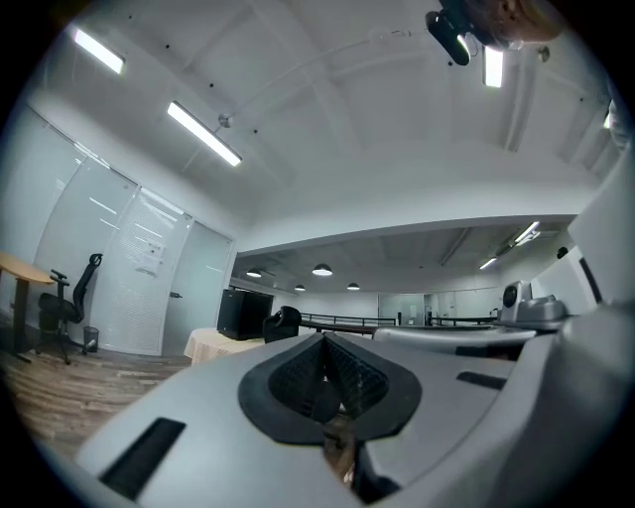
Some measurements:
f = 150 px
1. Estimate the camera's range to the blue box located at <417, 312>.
No blue box in this image.
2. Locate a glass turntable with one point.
No glass turntable in view.
